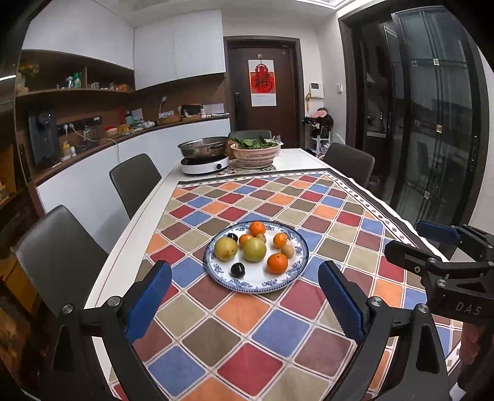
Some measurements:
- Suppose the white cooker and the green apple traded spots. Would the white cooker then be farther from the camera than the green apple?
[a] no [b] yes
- [a] no
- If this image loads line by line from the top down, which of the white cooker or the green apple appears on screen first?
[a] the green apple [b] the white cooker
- [b] the white cooker
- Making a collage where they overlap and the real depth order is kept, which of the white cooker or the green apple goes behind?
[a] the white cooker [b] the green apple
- [a] the white cooker
